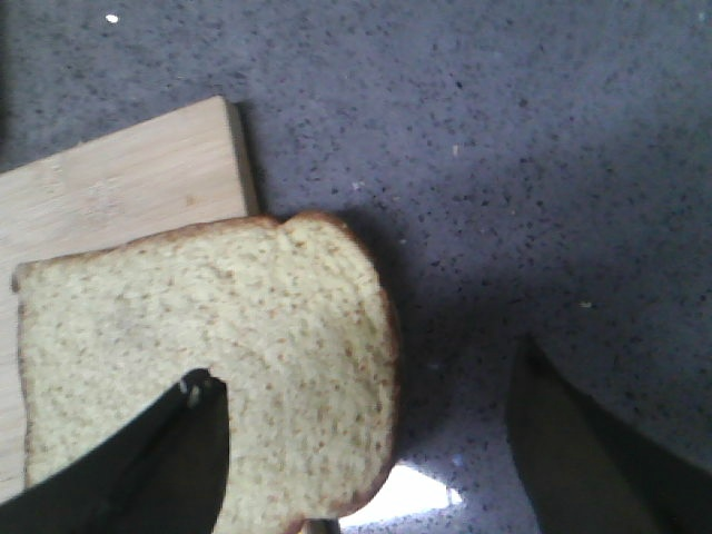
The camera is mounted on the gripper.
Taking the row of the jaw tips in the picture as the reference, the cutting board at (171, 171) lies above it.
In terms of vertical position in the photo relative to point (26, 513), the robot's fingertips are further up.
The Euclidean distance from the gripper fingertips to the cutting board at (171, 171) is 155 mm.
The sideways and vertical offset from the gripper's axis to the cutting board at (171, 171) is 80 mm left and 22 mm up.
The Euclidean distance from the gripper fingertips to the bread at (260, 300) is 87 mm.
